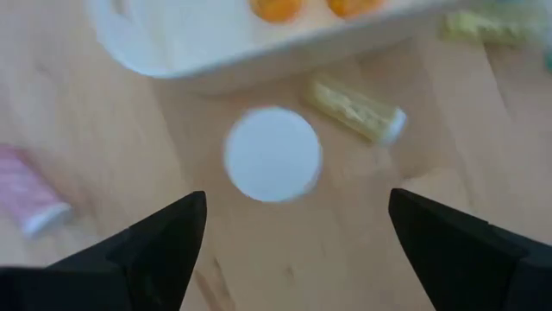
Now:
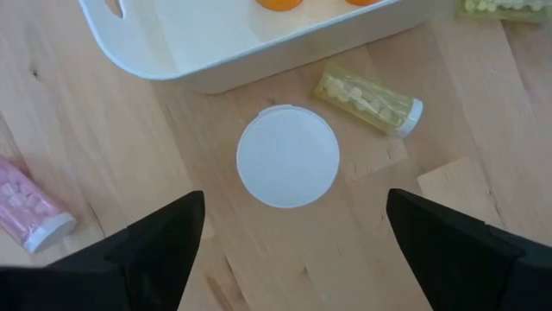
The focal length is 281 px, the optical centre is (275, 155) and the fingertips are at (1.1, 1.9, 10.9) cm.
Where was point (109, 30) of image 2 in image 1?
[111, 28]
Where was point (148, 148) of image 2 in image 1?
[145, 144]
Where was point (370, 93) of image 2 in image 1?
[357, 103]
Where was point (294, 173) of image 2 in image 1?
[278, 168]
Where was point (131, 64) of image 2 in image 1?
[133, 60]
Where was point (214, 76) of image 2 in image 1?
[208, 77]
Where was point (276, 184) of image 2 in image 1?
[260, 178]
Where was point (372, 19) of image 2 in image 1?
[361, 33]
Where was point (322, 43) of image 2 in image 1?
[313, 54]
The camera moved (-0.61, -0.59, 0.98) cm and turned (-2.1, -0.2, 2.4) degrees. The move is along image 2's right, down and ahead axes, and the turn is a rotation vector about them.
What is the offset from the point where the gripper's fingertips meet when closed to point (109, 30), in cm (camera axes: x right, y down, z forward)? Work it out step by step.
In image 1: (111, 28)
Lens distortion: small
Without the rotation = (111, 28) rotated by (2.1, 0.2, -2.4) degrees = (104, 23)
Disparity in y = 23 - 30 = -7 px, too small to triangulate
Depth ≈ 10.7 cm
Right of the camera = (x - centre x) * depth / focal length = (109 - 275) * 10.7 / 281 = -6.3 cm
Down from the camera = (y - centre y) * depth / focal length = (30 - 155) * 10.7 / 281 = -4.8 cm
From the fingertips = (right, down, depth) - fingertips = (-6.3, -4.8, 10.7) - (1.1, 1.9, 10.9) = (-7.4, -6.7, -0.2) cm
Would closing now pinch that exact spot? no
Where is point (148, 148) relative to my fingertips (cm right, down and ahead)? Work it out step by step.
In image 1: (145, 144)
Lens distortion: small
Without the rotation = (145, 144) rotated by (2.1, 0.2, -2.4) degrees = (145, 139)
Disparity in y = 139 - 148 = -9 px, too small to triangulate
Depth ≈ 18.3 cm
Right of the camera = (x - centre x) * depth / focal length = (148 - 275) * 18.3 / 281 = -8.3 cm
Down from the camera = (y - centre y) * depth / focal length = (148 - 155) * 18.3 / 281 = -0.5 cm
From the fingertips = (right, down, depth) - fingertips = (-8.3, -0.5, 18.3) - (1.1, 1.9, 10.9) = (-9.4, -2.4, 7.4) cm
Would closing now pinch that exact spot? no
